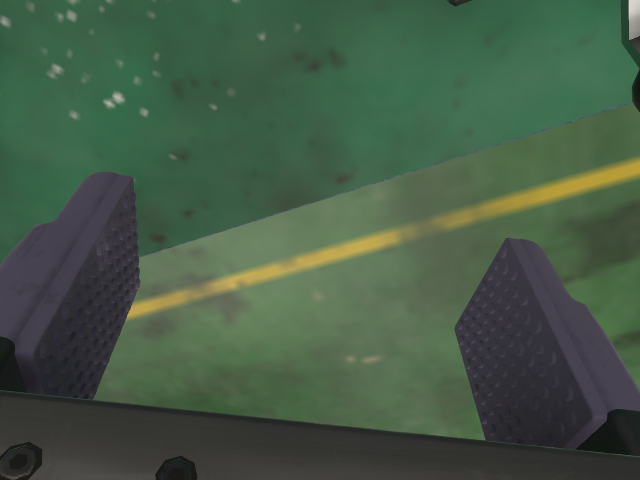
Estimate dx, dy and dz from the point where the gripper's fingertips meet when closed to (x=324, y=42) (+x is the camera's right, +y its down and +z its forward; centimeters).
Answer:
(0.4, -11.2, 12.3)

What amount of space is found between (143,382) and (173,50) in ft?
5.802

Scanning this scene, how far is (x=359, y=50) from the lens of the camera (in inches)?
10.08

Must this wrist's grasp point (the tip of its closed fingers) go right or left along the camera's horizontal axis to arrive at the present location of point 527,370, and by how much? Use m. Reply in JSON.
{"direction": "right", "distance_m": 0.048}

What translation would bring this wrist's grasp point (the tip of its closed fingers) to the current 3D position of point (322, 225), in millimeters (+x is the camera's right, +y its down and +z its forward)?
(8, -47, 1219)

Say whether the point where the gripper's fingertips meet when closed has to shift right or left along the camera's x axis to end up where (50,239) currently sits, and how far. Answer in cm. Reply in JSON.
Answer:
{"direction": "left", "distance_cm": 5.0}

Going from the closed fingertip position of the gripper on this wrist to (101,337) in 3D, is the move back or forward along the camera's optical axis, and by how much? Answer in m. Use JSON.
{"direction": "back", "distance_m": 0.025}

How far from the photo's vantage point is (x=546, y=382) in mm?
100

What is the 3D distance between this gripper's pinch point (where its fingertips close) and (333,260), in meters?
1.293

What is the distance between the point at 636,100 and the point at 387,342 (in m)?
1.501

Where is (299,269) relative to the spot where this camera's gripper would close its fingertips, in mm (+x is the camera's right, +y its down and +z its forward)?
(-61, 84, 1317)

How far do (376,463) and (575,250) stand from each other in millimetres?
1496

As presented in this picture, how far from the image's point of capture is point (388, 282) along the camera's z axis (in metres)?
1.466

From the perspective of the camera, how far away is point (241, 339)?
5.381ft

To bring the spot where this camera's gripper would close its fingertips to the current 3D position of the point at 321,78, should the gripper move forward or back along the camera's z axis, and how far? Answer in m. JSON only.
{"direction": "forward", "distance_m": 0.134}

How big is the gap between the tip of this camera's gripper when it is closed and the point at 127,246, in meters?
0.048

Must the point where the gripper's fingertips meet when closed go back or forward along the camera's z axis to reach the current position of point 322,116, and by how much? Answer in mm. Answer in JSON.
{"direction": "forward", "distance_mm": 147}

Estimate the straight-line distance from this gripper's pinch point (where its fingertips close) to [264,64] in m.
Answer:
0.169

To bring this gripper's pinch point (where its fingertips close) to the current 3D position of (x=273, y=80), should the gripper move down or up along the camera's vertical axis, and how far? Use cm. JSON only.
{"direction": "up", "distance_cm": 9.6}

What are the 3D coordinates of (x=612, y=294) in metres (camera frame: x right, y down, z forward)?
(0.899, 0.168, 1.462)
